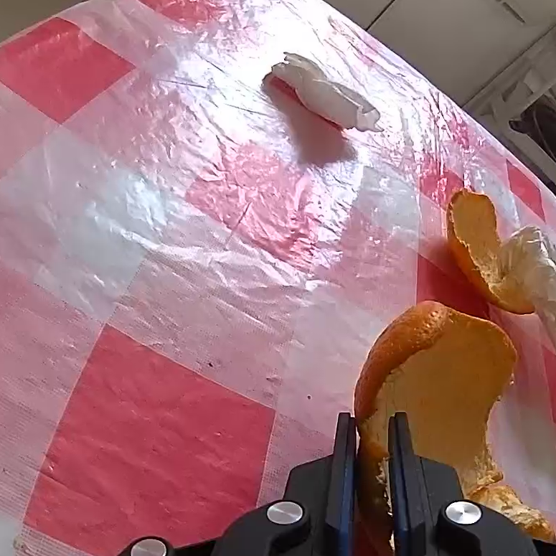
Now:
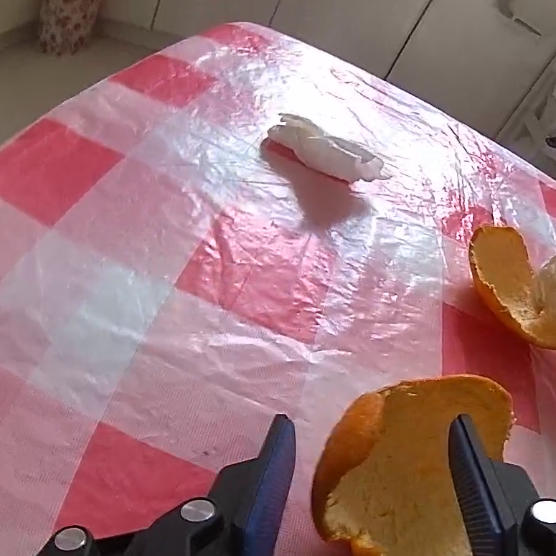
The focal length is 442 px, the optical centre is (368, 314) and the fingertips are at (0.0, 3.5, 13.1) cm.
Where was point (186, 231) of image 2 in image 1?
[193, 148]
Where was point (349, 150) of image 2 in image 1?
[352, 98]
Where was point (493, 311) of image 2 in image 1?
[463, 269]
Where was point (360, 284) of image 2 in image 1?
[348, 224]
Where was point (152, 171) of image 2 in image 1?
[162, 86]
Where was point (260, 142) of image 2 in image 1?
[263, 76]
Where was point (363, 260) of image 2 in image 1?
[351, 203]
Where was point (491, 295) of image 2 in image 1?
[464, 253]
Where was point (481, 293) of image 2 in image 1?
[454, 250]
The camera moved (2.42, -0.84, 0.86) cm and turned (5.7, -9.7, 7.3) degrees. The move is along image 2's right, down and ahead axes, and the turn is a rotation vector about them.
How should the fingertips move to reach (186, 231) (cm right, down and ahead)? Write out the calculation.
Match in image 1: (193, 148)
Lens distortion: large, but it has little effect on this depth
Corrected for the turn = (193, 148) rotated by (-5.7, 9.7, -7.3) degrees = (263, 221)
Disparity in x = 263 - 186 = 77 px
Pixels from centre = 263 - 368 = -105 px
Depth = (focal length * move right - pixels from centre * move ahead) / disparity = (442 * 2.42 - (-105) * 0.86) / 77 = (1069.64 - (-90.3)) / 77 = 1159.94 / 77 = 15.1 cm
Right of the camera ~ -6.7 cm
Down from the camera ~ -3.1 cm
Offset = (right, down, depth) - fingertips = (-6.7, -3.1, 15.1) - (0.0, 3.5, 13.1) = (-6.7, -6.6, 2.0) cm
Between the fingers? no
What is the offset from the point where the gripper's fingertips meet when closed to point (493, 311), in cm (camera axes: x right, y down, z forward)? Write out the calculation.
Match in image 1: (463, 269)
Lens distortion: small
Corrected for the turn = (463, 269) rotated by (-5.7, 9.7, -7.3) degrees = (540, 295)
Disparity in x = 540 - 493 = 47 px
Pixels from centre = 540 - 368 = 172 px
Depth = (focal length * move right - pixels from centre * move ahead) / disparity = (442 * 2.42 - 172 * 0.86) / 47 = (1069.64 - 147.92) / 47 = 921.72 / 47 = 19.6 cm
Right of the camera ~ 5.7 cm
Down from the camera ~ -0.1 cm
Offset = (right, down, depth) - fingertips = (5.7, -0.1, 19.6) - (0.0, 3.5, 13.1) = (5.7, -3.6, 6.5) cm
Between the fingers? no
